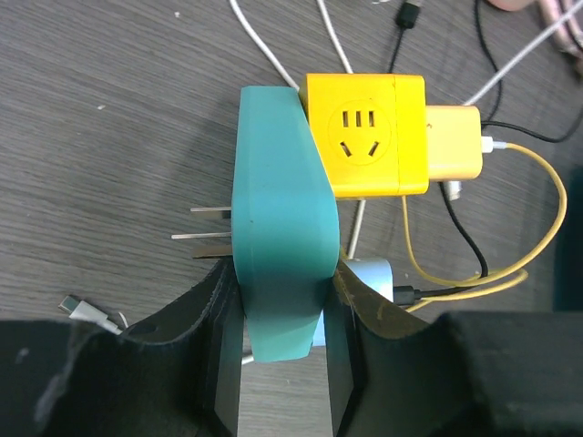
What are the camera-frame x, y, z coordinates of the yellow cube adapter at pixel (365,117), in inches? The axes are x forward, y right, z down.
(6.5, 1.3, -1.9)
